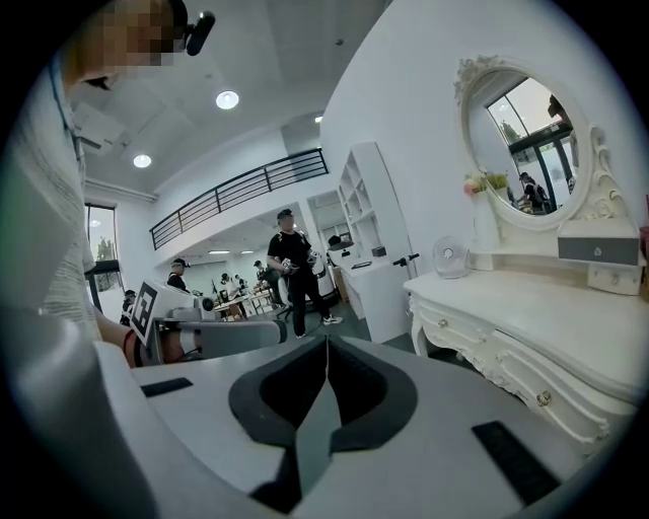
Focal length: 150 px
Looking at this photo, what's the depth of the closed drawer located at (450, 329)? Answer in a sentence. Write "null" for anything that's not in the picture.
The distance between the lens and the closed drawer located at (450, 329) is 0.4 meters.
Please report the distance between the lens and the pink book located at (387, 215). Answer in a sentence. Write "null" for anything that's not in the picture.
null
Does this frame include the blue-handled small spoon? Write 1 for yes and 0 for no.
0
